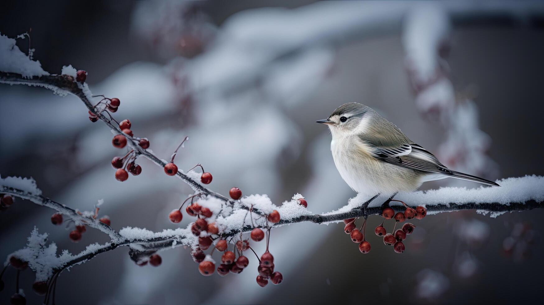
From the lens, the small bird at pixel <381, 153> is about 24.9 cm away.
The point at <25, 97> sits 33.1 cm from the camera.
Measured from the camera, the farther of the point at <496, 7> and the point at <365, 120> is the point at <496, 7>.
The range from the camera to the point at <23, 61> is 17.8 cm.
